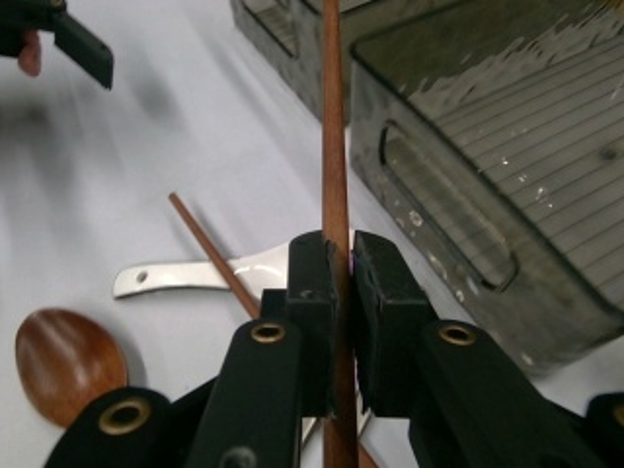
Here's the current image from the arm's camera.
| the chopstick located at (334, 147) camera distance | 126 millimetres. |
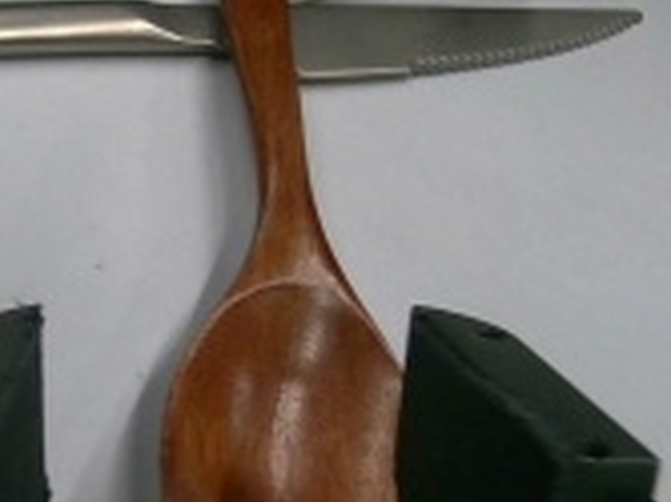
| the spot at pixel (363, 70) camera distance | 186 millimetres. |
